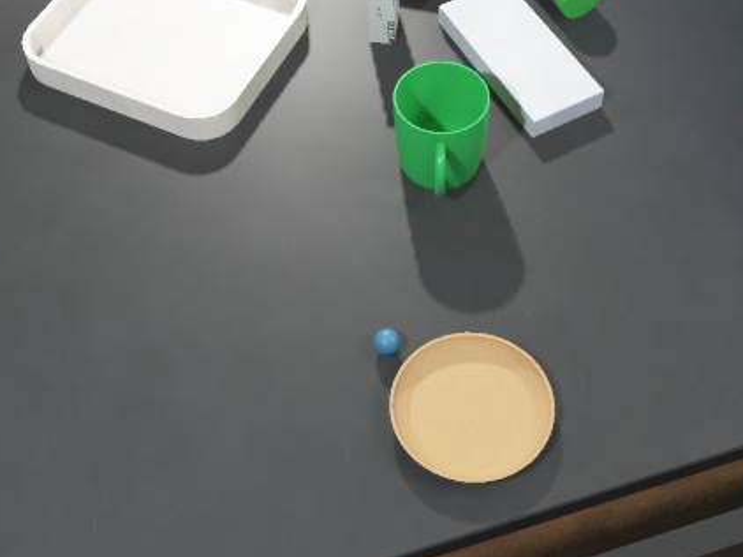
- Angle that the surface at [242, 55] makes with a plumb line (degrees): 90
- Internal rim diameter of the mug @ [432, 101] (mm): 92
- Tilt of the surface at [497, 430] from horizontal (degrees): 0
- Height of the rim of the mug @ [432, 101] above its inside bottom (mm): 87
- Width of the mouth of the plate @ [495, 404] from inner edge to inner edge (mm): 141
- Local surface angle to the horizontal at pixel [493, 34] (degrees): 0
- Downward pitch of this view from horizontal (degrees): 57
